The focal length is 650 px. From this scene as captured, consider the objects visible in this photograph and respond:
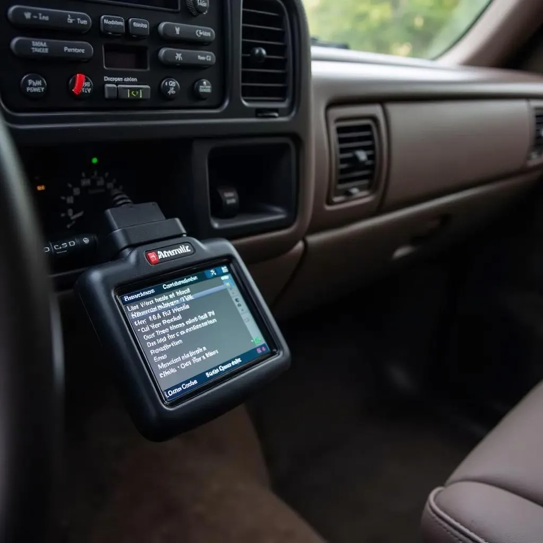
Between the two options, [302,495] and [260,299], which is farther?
[302,495]

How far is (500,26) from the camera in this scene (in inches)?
67.4

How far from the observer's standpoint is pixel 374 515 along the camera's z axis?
4.35 ft

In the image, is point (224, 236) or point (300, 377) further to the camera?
point (300, 377)

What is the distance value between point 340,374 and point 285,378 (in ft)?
0.59

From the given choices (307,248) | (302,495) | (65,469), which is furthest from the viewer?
(302,495)

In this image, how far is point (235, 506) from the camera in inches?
49.1

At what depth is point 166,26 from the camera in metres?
0.69

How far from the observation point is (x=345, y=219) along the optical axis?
43.6 inches

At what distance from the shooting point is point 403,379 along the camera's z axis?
1.76m

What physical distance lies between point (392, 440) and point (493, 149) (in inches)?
28.0

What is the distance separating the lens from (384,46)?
1522 millimetres

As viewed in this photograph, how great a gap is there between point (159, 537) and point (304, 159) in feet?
2.38

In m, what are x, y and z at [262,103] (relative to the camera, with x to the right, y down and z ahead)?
(-0.01, -0.22, 0.83)

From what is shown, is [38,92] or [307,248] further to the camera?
[307,248]

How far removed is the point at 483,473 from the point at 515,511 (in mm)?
82

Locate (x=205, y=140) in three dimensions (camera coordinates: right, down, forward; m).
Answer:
(-0.08, -0.16, 0.78)

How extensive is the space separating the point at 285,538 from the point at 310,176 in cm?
69

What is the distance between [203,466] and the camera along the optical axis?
1.32 metres

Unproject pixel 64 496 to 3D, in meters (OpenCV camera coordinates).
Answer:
(-0.12, 0.13, 0.39)

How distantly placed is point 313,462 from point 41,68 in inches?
43.2

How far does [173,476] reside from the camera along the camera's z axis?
1.28 meters

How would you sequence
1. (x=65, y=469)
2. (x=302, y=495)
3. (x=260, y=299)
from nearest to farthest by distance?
(x=65, y=469), (x=260, y=299), (x=302, y=495)
